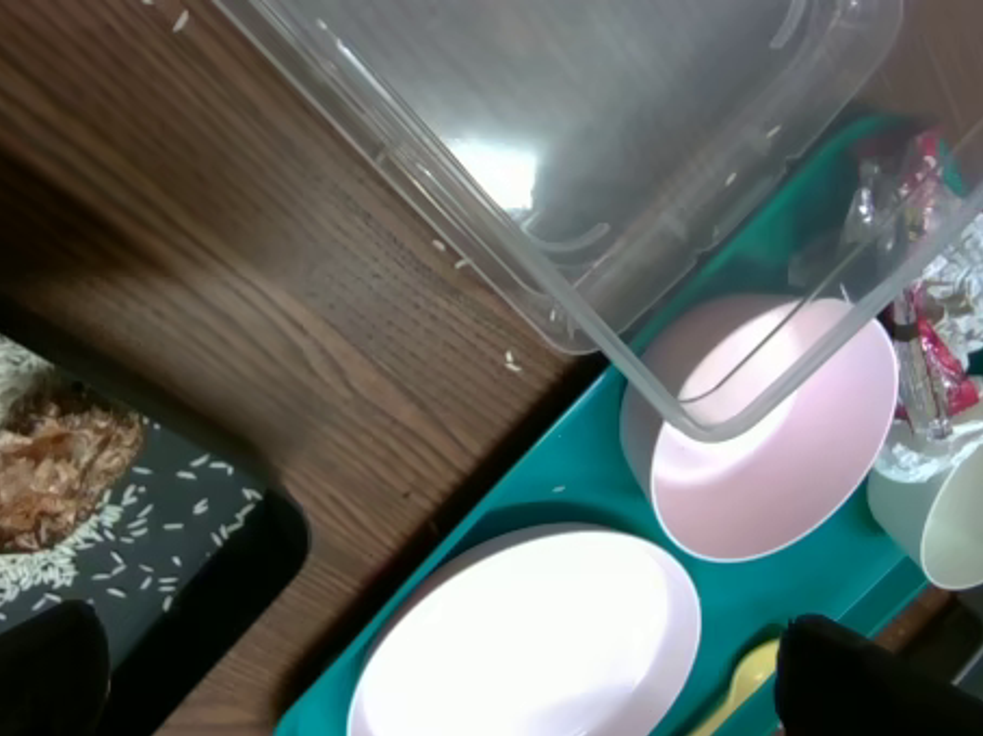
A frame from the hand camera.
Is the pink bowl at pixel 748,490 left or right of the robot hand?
right
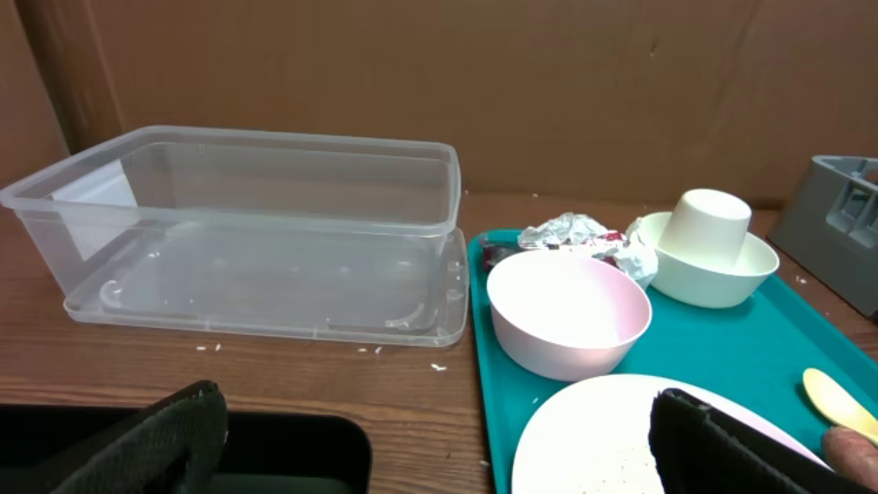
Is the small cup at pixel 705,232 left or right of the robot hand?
right
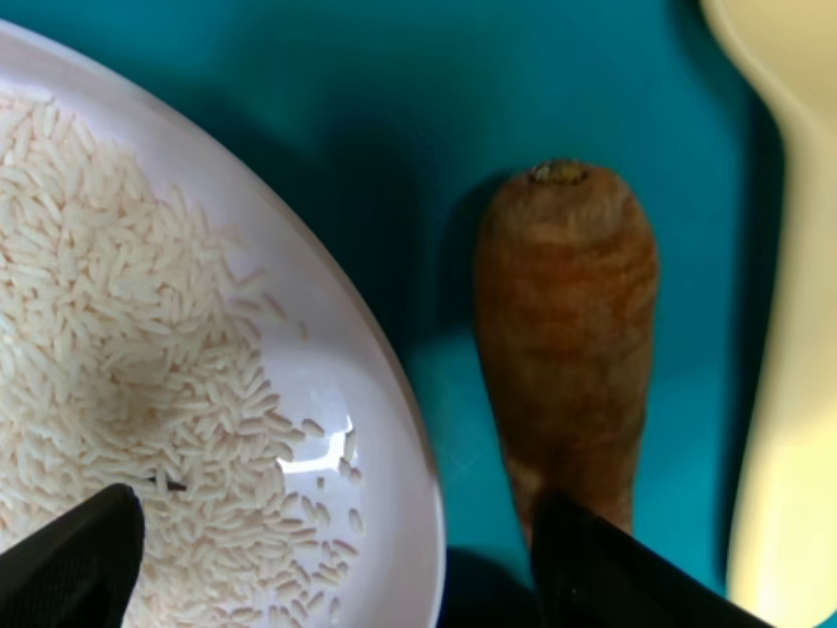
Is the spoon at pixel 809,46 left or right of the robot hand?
right
